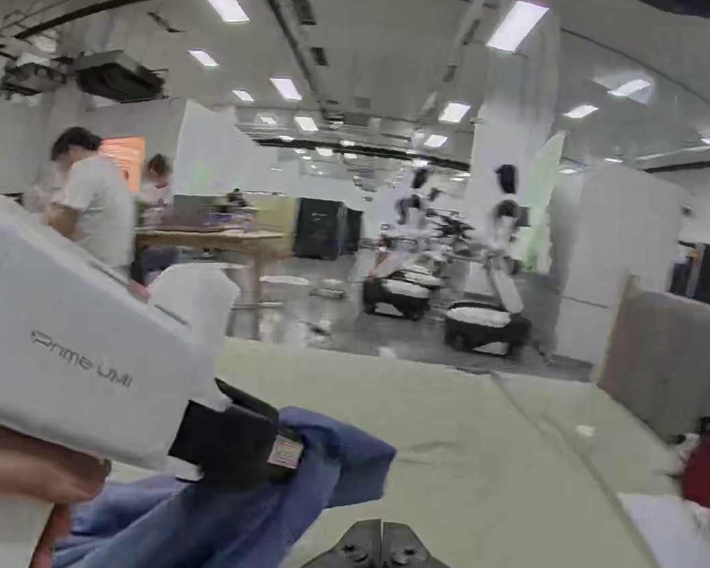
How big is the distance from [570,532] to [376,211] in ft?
26.42

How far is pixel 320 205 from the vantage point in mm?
7873

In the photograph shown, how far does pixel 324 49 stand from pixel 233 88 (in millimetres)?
2071

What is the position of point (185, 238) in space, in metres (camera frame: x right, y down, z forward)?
(-0.856, -0.254, 1.852)

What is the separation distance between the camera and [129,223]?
164.7 centimetres

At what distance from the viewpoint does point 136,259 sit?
2450mm

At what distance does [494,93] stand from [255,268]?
5.03 meters

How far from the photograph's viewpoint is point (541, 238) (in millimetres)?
3384

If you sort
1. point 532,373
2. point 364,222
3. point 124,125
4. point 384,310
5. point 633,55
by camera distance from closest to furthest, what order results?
1. point 532,373
2. point 384,310
3. point 633,55
4. point 124,125
5. point 364,222

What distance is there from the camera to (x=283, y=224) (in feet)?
25.77

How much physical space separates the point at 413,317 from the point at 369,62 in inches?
246.49

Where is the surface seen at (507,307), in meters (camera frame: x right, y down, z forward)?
(1.226, 0.162, 2.944)

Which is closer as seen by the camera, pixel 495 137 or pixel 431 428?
pixel 431 428

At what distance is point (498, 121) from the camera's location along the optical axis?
18.007 ft

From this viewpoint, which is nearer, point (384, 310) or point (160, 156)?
point (160, 156)

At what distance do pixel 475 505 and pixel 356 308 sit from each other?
3.58m

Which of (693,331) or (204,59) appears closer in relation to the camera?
(693,331)

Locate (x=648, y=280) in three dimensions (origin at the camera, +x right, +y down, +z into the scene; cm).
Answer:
(244.8, -13.9, 264.5)

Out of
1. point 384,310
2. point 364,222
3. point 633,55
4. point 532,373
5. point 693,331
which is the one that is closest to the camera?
point 693,331

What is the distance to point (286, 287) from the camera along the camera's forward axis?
2537mm

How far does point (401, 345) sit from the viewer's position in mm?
2935

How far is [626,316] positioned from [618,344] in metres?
0.09

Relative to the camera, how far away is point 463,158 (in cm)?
791.9
